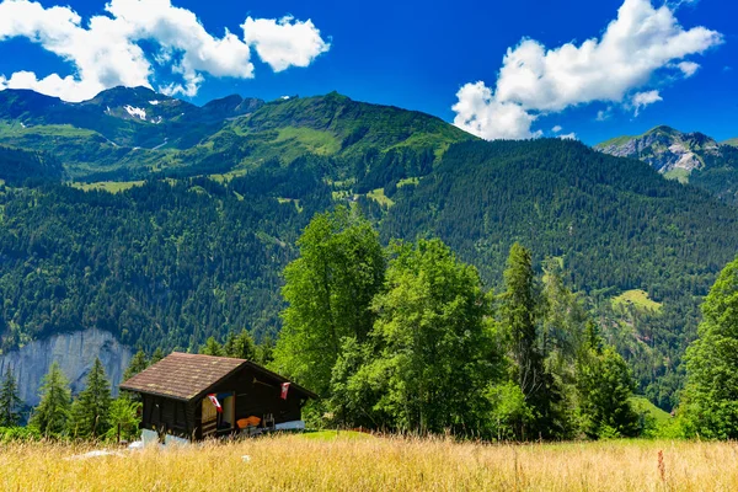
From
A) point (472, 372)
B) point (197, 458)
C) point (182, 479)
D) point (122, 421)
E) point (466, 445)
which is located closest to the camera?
point (182, 479)

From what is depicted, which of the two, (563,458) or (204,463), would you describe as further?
(563,458)

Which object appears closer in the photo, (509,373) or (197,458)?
(197,458)

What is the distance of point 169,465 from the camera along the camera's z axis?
604 centimetres

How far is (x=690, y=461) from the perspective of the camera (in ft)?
22.1

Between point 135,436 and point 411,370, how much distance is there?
4657cm

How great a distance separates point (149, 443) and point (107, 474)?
9.48 ft

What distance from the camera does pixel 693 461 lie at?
6.71 meters

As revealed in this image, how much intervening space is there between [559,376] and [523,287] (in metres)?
7.05

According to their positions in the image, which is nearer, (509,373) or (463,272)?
(463,272)

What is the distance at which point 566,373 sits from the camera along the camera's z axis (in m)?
33.6

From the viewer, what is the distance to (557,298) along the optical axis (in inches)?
1341

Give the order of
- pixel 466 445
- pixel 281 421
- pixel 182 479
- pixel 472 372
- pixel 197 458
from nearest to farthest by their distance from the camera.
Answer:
1. pixel 182 479
2. pixel 197 458
3. pixel 466 445
4. pixel 472 372
5. pixel 281 421

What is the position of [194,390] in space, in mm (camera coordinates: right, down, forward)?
(-10511, 8728, 27391)

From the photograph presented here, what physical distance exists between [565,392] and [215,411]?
25054 mm

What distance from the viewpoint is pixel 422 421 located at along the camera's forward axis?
25.1m

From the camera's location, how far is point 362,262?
34219mm

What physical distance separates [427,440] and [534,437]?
98.8 feet

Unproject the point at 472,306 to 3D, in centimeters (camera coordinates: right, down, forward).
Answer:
(643, 376, 2805)

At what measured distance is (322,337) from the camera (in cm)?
3366

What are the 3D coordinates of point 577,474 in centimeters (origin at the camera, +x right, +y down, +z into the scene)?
(259, 284, 564)

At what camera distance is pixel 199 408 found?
28.2 m

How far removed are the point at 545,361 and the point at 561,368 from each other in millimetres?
1190
